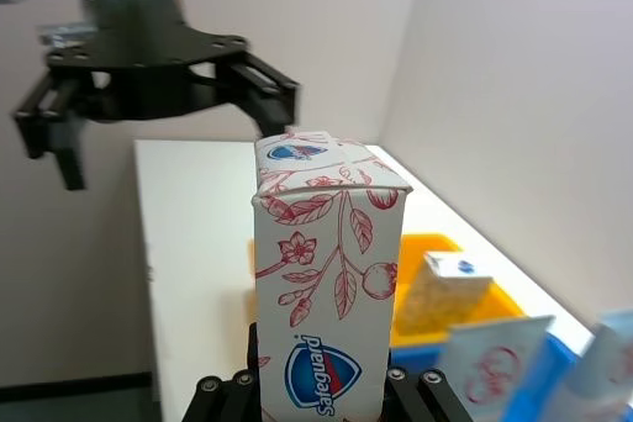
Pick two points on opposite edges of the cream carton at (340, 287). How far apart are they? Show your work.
Actual span: about 3.8 cm
Edge pixels: (254, 287), (395, 287)
Span in pixels = 395 - 254 = 141 px
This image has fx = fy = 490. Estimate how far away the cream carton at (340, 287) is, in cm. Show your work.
Distance from the camera = focal length * actual span / span in pixels = 490 * 3.8 / 141 = 13.2 cm
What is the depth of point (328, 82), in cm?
90.9
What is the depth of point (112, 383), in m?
1.221
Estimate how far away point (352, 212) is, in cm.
11.9
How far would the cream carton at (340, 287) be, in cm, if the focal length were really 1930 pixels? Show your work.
Distance from the camera = focal length * actual span / span in pixels = 1930 * 3.8 / 141 = 52.0 cm
